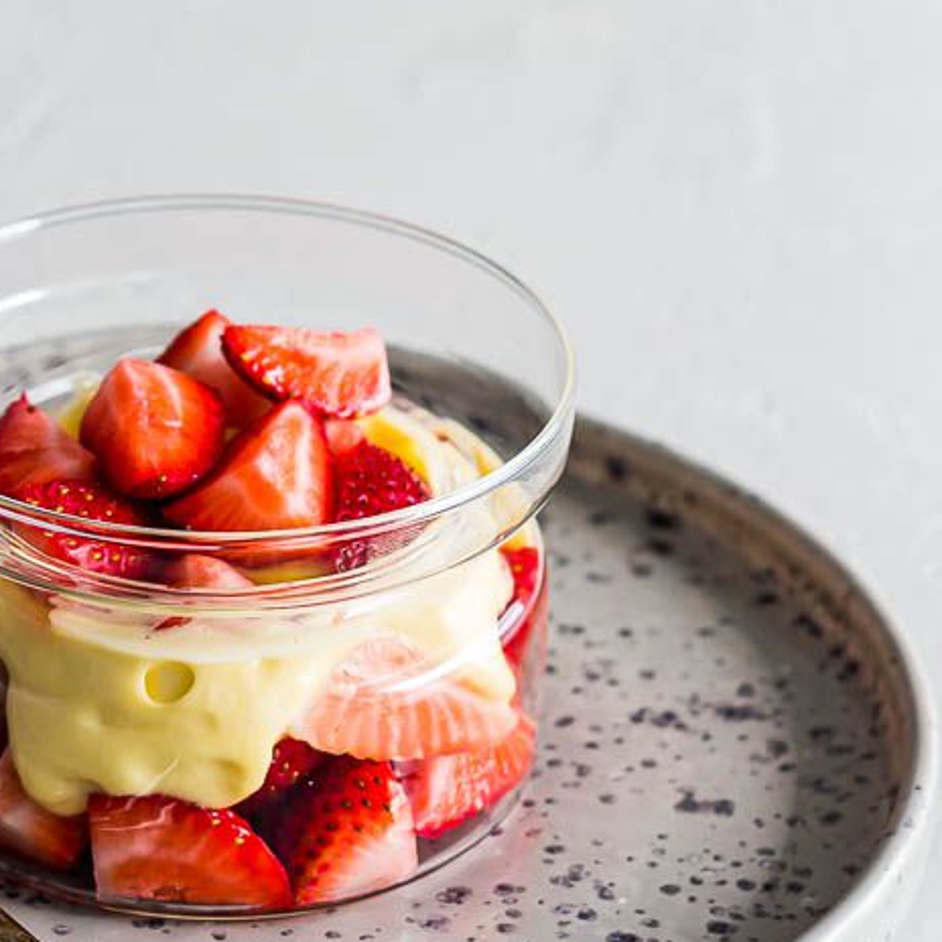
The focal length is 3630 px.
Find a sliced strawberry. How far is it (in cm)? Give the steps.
Location: (400, 707)
Edge pixels: (313, 703), (516, 715)
Size in the image = √((516 − 313)² + (715 − 703)²) = 203 px
Real size ≈ 2.6 cm
Depth = focal length × real size ÷ size in the image = 3630 × 2.6 ÷ 203 = 46.5 cm
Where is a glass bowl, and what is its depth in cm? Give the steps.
Location: (246, 666)
Edge pixels: (197, 197), (222, 910)
Size in the image = √((222 − 197)² + (910 − 197)²) = 713 px
Real size ≈ 9.4 cm
Depth = focal length × real size ÷ size in the image = 3630 × 9.4 ÷ 713 = 47.9 cm
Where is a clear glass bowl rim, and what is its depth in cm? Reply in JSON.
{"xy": [177, 534], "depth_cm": 45.4}
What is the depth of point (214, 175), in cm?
71.7
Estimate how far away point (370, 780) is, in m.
0.471
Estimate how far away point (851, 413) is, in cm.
63.7
